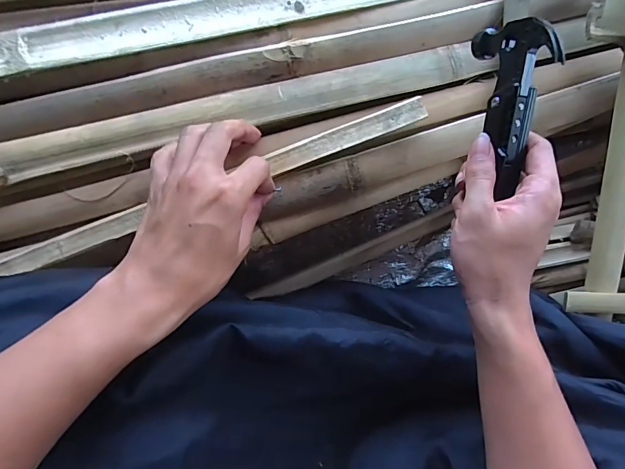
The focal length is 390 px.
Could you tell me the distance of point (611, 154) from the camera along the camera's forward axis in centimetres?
32.8

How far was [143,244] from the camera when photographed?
0.906 feet

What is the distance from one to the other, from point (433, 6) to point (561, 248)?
11.13 inches

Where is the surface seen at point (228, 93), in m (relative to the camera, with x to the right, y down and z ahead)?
(-0.068, -0.117, 0.335)

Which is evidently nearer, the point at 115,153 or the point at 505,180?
the point at 505,180

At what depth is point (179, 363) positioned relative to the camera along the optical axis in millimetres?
296

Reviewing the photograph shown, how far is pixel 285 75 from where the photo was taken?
0.33 metres

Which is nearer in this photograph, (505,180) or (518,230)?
(518,230)

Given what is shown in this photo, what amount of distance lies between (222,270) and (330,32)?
0.22 metres

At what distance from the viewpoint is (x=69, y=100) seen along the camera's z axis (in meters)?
0.33

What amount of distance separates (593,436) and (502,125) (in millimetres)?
264

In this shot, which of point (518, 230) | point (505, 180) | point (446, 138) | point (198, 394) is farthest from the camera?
point (446, 138)

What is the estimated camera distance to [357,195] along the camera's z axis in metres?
0.37

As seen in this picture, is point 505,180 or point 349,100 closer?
point 505,180

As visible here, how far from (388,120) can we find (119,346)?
0.26 metres

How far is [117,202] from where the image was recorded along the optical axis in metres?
0.35

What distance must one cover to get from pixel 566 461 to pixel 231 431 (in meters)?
0.25

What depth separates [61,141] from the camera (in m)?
0.34

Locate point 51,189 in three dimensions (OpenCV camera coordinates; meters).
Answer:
(-0.212, -0.037, 0.345)

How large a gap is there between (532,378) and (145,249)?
0.27 m

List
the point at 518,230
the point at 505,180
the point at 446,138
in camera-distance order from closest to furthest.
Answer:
the point at 518,230 → the point at 505,180 → the point at 446,138

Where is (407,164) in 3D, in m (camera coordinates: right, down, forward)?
(0.088, -0.064, 0.352)

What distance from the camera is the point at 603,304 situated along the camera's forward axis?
13.73 inches
